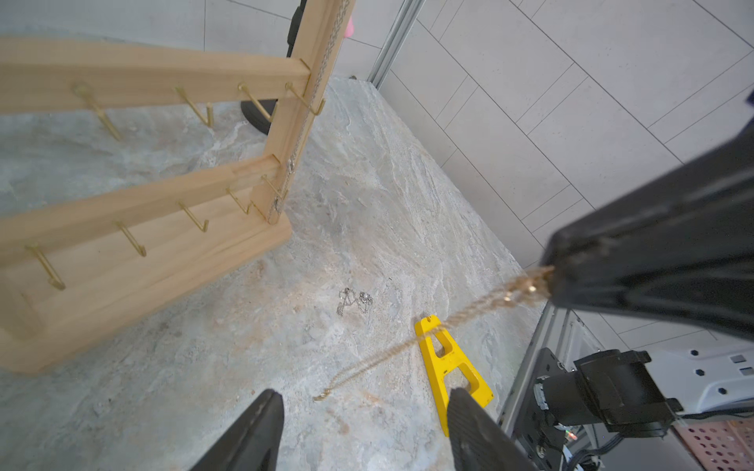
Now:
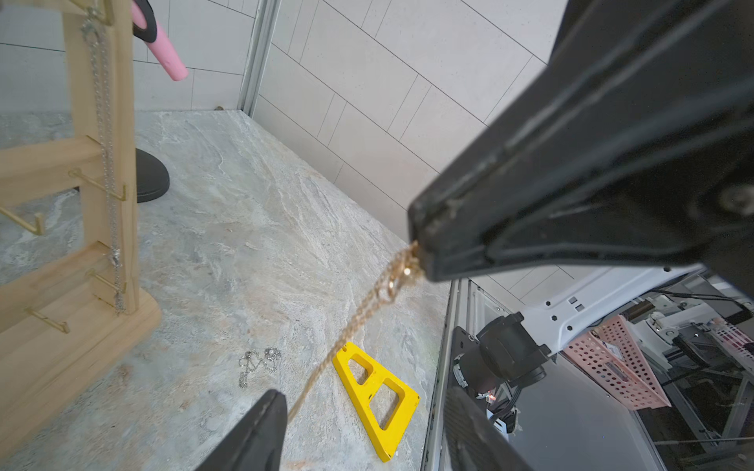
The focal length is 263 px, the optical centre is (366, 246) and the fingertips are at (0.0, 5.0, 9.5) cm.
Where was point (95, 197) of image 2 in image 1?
[289, 113]
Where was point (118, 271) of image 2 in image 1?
[288, 177]
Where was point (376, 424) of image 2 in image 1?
[447, 400]
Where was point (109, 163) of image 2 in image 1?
[317, 81]
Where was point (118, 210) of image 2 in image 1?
[308, 123]
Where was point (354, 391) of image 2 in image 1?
[432, 361]
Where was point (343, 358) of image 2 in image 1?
[426, 327]
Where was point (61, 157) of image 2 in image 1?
[286, 70]
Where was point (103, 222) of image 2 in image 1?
[284, 137]
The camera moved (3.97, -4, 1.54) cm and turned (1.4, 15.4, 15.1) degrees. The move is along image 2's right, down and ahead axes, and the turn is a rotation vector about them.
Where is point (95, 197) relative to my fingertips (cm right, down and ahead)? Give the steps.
Same point in image 1: (289, 113)
Lens distortion: small
Corrected for the turn = (289, 113) rotated by (-1.4, -15.4, -15.1) degrees = (168, 140)
Shift in x = 168 - 95 = 73 px
Pixels from centre = 168 - 366 = -198 px
Depth = (focal length × move right - pixels from centre × move ahead) / shift = (263 × 3.97 - (-198) × 1.54) / 73 = (1044.11 - (-304.92)) / 73 = 1349.03 / 73 = 18.5 cm
Right of the camera = (x - centre x) × depth / focal length = (95 - 366) × 18.5 / 263 = -19.1 cm
Down from the camera = (y - centre y) × depth / focal length = (197 - 246) × 18.5 / 263 = -3.4 cm
From the fingertips = (right, down, depth) - fingertips = (-19.1, -3.4, 18.5) - (0.0, 5.0, 9.5) = (-19.1, -8.4, 9.0) cm
Between the fingers? no
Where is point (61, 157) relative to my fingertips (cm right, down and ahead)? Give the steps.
Same point in image 1: (286, 70)
Lens distortion: small
Corrected for the turn = (286, 70) rotated by (-1.4, -15.4, -15.1) degrees = (151, 93)
Shift in x = 151 - 61 = 90 px
Pixels from centre = 151 - 366 = -215 px
Depth = (focal length × move right - pixels from centre × move ahead) / shift = (263 × 3.97 - (-215) × 1.54) / 90 = (1044.11 - (-331.1)) / 90 = 1375.21 / 90 = 15.3 cm
Right of the camera ≈ -17.7 cm
Down from the camera ≈ -4.9 cm
From the fingertips = (right, down, depth) - fingertips = (-17.7, -4.9, 15.3) - (0.0, 5.0, 9.5) = (-17.7, -9.9, 5.8) cm
Between the fingers? no
